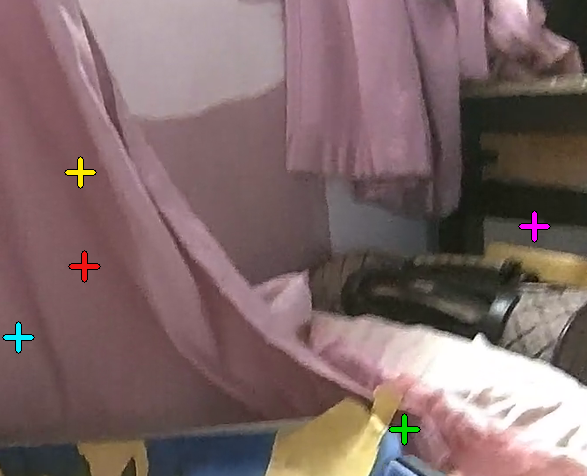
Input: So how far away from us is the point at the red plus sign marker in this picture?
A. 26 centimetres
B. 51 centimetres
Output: B
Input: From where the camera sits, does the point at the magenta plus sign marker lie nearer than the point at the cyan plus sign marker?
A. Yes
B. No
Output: B
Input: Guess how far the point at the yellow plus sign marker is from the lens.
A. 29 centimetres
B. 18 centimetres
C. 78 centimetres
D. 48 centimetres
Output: D
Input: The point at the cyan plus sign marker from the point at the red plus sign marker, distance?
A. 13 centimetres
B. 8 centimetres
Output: B
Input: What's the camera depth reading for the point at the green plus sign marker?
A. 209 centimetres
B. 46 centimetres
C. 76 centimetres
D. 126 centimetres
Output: B
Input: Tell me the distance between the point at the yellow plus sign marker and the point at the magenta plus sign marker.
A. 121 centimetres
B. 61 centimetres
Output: B
